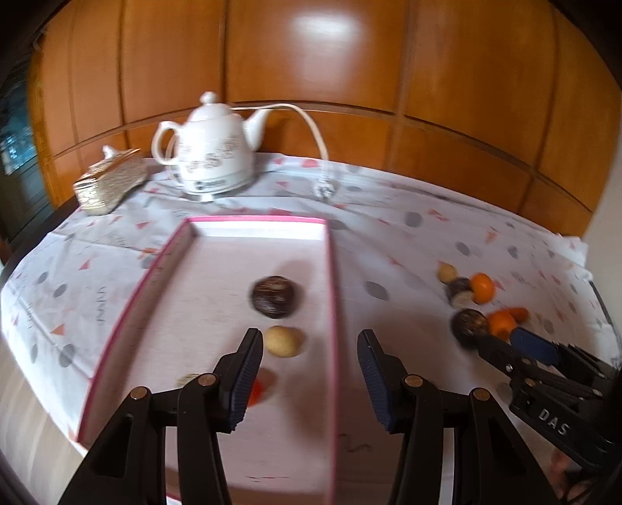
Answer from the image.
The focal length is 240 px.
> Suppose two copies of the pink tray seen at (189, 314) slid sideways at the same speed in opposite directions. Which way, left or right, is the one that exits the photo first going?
left
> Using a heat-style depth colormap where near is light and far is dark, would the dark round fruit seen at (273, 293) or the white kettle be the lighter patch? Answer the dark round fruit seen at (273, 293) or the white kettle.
the dark round fruit
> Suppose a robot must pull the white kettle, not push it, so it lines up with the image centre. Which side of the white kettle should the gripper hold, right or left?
right
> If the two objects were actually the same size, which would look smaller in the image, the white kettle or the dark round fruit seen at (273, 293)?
the white kettle
